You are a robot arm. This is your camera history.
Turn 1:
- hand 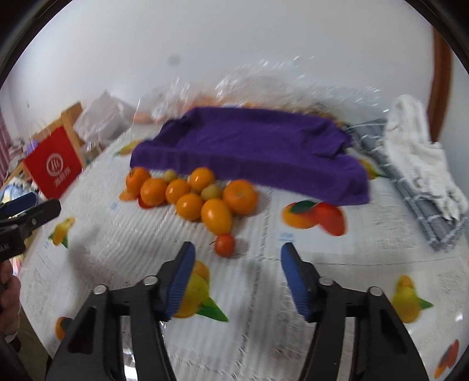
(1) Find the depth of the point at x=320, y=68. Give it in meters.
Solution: roughly 0.349m
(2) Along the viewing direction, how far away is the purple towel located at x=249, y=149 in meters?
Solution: roughly 0.301m
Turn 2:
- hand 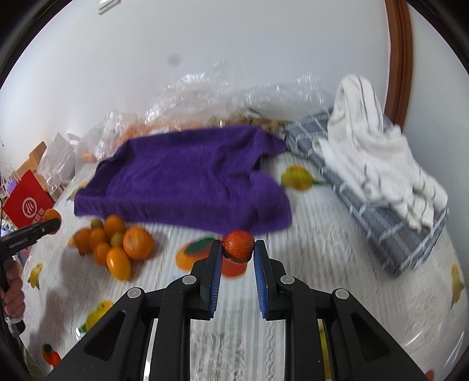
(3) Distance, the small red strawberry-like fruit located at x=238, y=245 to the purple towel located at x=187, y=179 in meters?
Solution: roughly 0.201m
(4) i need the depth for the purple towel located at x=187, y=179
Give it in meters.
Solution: roughly 0.282m
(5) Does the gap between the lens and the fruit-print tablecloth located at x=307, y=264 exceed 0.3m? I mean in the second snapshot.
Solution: no
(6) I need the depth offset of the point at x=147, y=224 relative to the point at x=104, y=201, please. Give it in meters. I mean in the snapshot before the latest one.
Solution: roughly -0.032m
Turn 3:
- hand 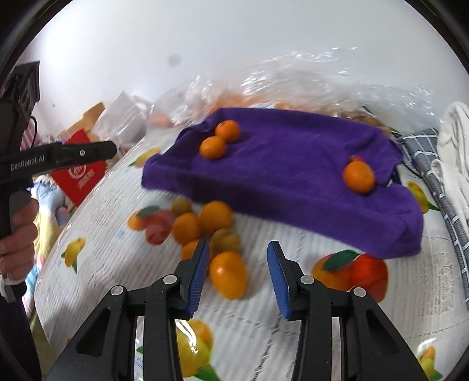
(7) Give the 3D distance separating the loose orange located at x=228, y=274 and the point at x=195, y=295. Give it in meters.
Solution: roughly 0.067m
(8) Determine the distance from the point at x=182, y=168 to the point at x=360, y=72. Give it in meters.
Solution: roughly 0.365m
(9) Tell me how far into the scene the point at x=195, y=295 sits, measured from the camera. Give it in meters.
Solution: roughly 0.070m
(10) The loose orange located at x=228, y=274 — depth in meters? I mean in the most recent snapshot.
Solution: roughly 0.133m
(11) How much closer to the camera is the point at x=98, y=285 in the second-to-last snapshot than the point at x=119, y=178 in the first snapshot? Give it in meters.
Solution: 0.111m
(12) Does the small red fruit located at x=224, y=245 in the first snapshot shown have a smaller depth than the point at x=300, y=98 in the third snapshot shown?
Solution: yes
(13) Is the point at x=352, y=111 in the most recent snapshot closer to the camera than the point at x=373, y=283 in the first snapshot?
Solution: no
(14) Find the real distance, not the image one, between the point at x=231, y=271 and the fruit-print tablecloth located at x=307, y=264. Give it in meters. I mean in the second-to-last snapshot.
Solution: roughly 0.081m
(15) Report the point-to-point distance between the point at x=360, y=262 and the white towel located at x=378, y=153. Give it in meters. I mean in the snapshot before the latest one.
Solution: roughly 0.140m
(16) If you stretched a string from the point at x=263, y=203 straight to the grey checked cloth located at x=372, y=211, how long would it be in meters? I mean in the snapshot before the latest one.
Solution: roughly 0.139m
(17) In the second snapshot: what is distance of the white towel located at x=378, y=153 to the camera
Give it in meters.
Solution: roughly 0.177m
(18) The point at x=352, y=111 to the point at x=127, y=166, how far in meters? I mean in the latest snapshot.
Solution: roughly 0.461m
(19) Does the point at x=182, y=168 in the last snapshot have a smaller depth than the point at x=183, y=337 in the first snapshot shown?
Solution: no
